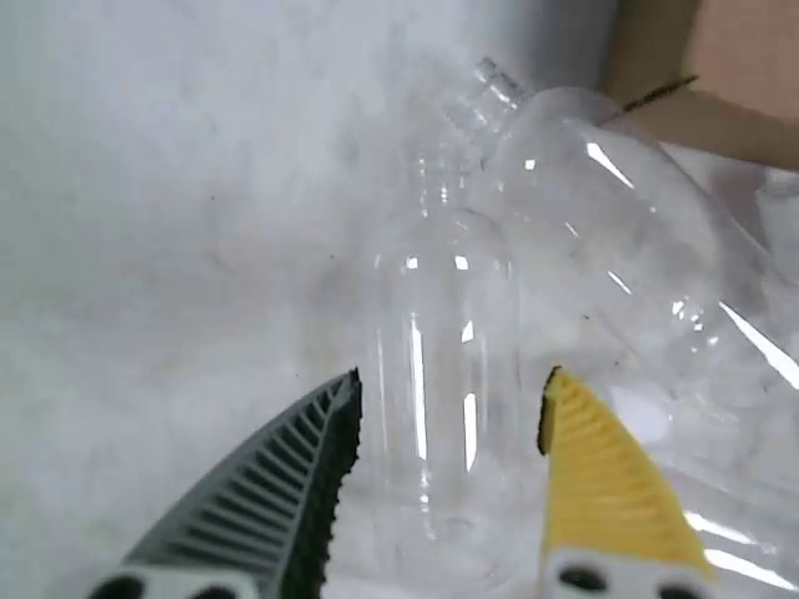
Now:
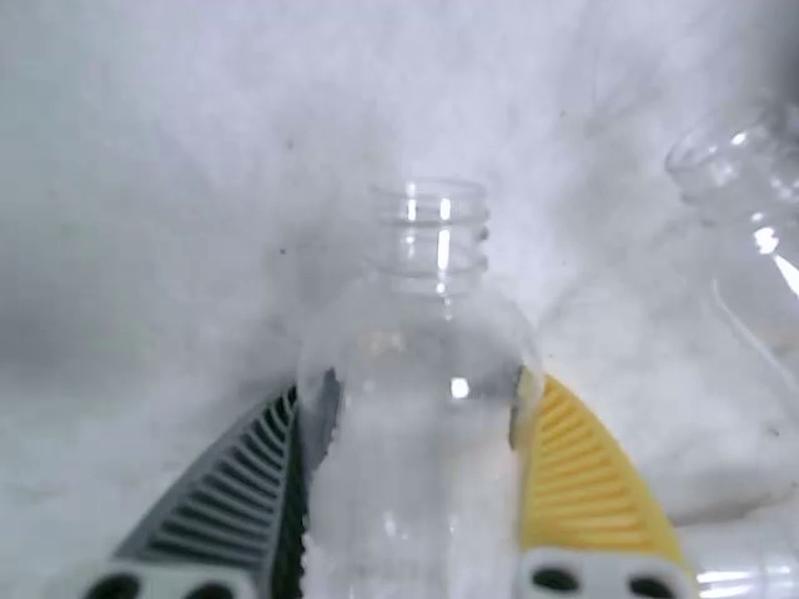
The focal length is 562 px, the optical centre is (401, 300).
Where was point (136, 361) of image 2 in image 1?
[104, 304]
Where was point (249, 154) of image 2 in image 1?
[176, 157]
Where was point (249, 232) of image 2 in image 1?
[178, 208]
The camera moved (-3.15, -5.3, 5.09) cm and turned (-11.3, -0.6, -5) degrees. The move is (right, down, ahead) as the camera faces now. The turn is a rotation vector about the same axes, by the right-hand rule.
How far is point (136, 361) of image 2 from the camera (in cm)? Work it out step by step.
Match in image 1: (104, 304)
Lens distortion: small
Corrected for the turn = (104, 304) rotated by (11.3, 0.6, 5) degrees = (110, 166)
Shift in y = 166 − 361 = -195 px
Pixels from centre = 166 − 300 = -134 px
Depth = (focal length × move down − pixels from centre × move ahead) / shift = (562 × (-5.3) − (-134) × 5.09) / (-195) = (-2978.6 − (-682.06)) / (-195) = -2296.54 / (-195) = 11.8 cm
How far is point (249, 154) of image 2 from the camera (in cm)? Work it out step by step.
Match in image 1: (176, 157)
Lens distortion: small
Corrected for the turn = (176, 157) rotated by (11.3, 0.6, 5) degrees = (185, 11)
Shift in y = 11 − 154 = -143 px
Pixels from centre = 11 − 300 = -289 px
Depth = (focal length × move down − pixels from centre × move ahead) / shift = (562 × (-5.3) − (-289) × 5.09) / (-143) = (-2978.6 − (-1471.01)) / (-143) = -1507.59 / (-143) = 10.5 cm
